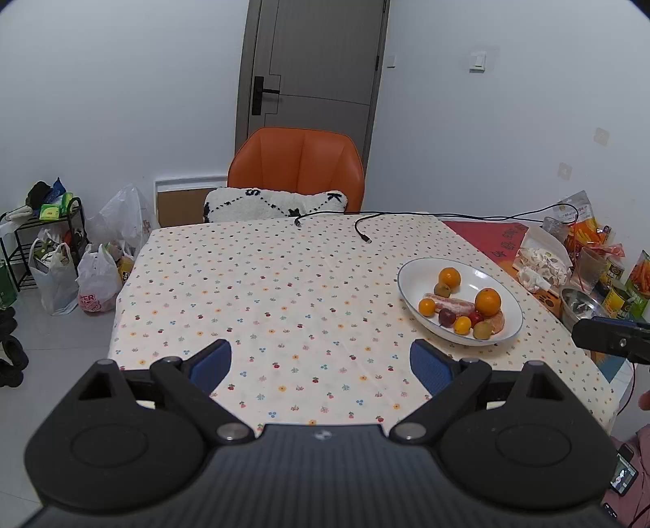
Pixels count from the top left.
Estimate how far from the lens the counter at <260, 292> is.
Close to 42.3 cm.
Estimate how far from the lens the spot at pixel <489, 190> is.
Close to 108.4 cm.
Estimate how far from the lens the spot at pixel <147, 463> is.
Close to 4.3 cm.
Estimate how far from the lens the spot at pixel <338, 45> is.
Close to 144.9 cm.
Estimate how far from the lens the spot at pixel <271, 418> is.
Close to 25.9 cm.
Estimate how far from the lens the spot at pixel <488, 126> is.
Close to 101.6 cm.
